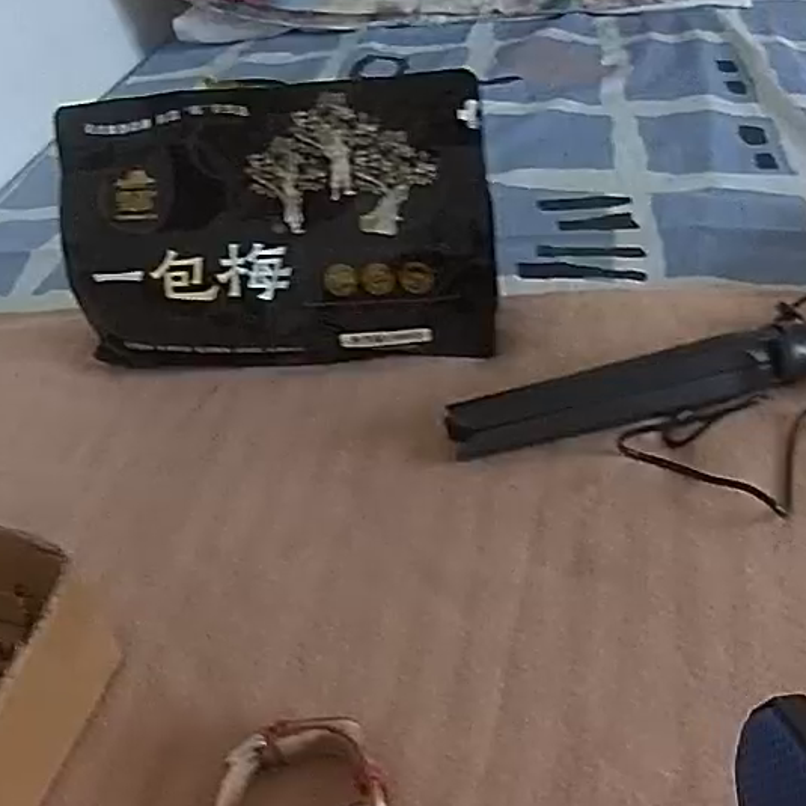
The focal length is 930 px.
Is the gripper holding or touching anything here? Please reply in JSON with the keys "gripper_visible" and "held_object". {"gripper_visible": false, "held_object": null}
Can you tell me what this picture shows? A black bag with Chinese lettering and tree artwork sits on a bed with a pinkish-brown cover and a blue patterned sheet, near a dark folded item with a cord, part of a cardboard box and a ring-shaped object.
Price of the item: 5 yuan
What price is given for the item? 5 yuan
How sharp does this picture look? Somewhat soft and grainy
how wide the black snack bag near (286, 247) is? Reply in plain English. The estimated width of the black snack bag near (286, 247) is 151 mm.
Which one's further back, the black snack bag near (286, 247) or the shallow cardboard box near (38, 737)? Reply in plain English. Of the two, the black snack bag near (286, 247) and the shallow cardboard box near (38, 737), the farther is the black snack bag.
